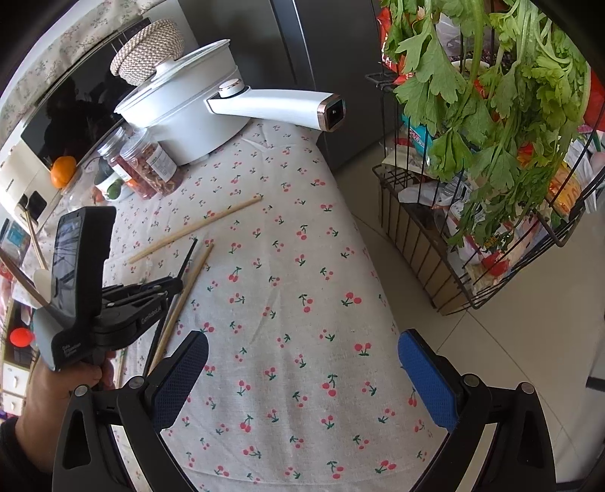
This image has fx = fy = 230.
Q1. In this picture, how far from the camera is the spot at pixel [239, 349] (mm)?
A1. 207

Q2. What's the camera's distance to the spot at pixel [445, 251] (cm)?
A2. 30.4

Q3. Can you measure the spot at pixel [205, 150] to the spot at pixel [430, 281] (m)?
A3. 0.466

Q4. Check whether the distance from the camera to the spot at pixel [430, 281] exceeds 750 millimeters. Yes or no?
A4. No.

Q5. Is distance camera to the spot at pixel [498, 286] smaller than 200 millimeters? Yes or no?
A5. No.

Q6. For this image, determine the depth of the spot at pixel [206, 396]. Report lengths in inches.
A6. 7.5

